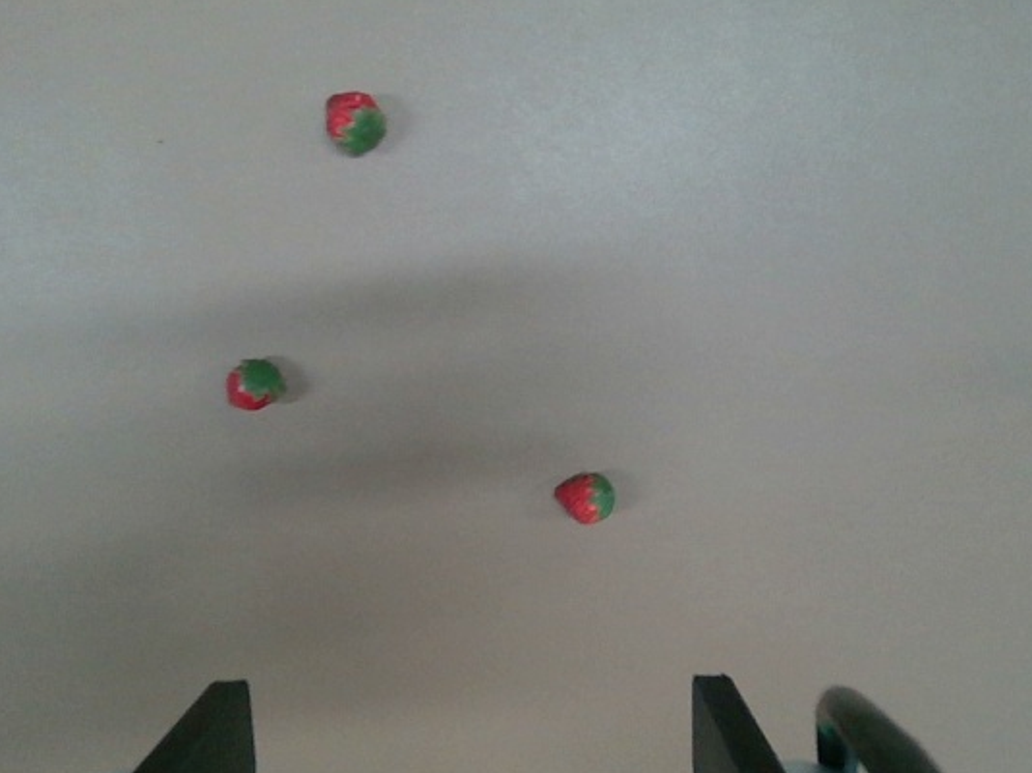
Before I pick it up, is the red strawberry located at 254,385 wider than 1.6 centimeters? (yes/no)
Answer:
Yes.
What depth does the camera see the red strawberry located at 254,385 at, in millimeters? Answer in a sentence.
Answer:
From where the picture was taken, the red strawberry located at 254,385 is about 454 millimeters away.
